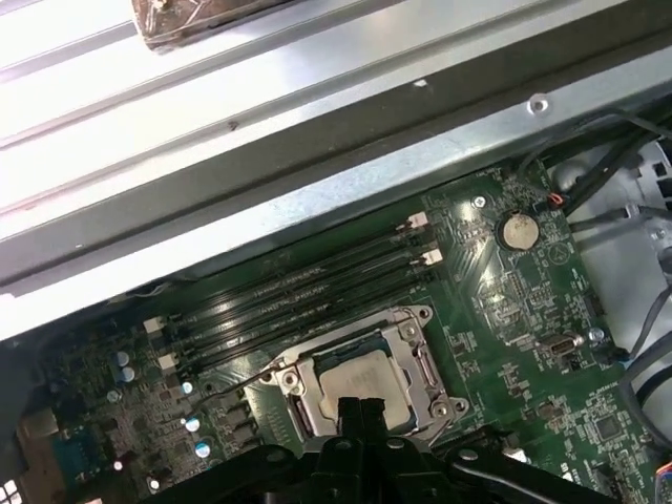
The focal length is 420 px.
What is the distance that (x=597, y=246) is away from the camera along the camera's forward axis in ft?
0.826

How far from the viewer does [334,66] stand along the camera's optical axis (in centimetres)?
26.0

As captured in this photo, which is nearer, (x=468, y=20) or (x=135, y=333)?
(x=135, y=333)

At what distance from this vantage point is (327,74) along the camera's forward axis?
0.260 meters

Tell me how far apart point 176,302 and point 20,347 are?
0.072m

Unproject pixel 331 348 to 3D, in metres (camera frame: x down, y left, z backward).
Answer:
(0.050, 0.001, -0.229)

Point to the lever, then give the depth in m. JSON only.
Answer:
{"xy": [244, 384], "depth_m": 0.229}

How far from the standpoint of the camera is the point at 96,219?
82 mm

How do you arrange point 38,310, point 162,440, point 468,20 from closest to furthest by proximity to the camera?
1. point 38,310
2. point 162,440
3. point 468,20

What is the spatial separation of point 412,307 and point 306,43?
0.573 ft

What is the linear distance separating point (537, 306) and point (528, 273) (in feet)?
0.063

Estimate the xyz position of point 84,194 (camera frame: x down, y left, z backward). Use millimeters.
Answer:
(-38, 153, -254)

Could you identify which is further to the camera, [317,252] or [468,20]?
[468,20]

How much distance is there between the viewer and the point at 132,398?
228 millimetres

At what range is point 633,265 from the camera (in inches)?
9.90

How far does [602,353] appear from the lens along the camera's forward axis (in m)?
0.235

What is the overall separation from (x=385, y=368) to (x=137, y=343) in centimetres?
13.7

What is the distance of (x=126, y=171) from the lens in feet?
0.841
